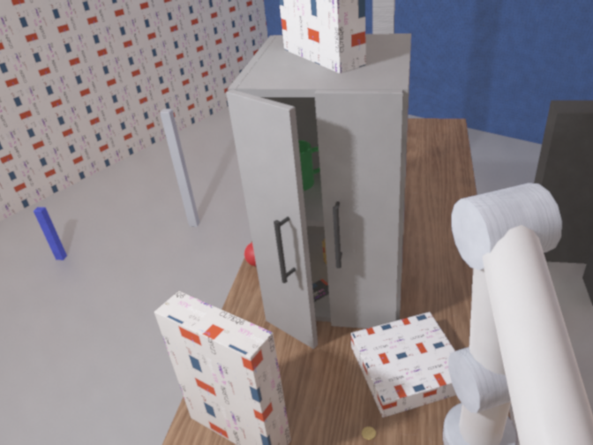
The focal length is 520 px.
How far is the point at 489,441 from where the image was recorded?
0.837 metres

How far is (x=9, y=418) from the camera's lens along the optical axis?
209.9 centimetres

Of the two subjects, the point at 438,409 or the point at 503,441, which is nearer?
the point at 503,441

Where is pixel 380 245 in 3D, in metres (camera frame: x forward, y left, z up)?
(0.996, -0.164, -0.044)

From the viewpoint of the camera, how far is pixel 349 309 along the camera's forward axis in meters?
1.114

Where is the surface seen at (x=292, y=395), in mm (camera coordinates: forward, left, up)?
(1019, 7, -341)

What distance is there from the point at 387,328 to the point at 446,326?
14.8 cm

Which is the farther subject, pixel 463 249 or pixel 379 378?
pixel 379 378

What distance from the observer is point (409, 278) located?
4.136 feet

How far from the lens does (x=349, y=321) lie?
1137mm

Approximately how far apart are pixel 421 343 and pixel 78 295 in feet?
6.926

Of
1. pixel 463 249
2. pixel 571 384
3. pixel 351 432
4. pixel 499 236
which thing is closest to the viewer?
pixel 571 384

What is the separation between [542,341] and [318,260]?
831 millimetres

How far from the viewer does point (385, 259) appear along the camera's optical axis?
1014 millimetres

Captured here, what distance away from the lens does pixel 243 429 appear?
2.921ft

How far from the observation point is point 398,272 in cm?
104.6

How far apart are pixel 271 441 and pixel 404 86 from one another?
62.8cm
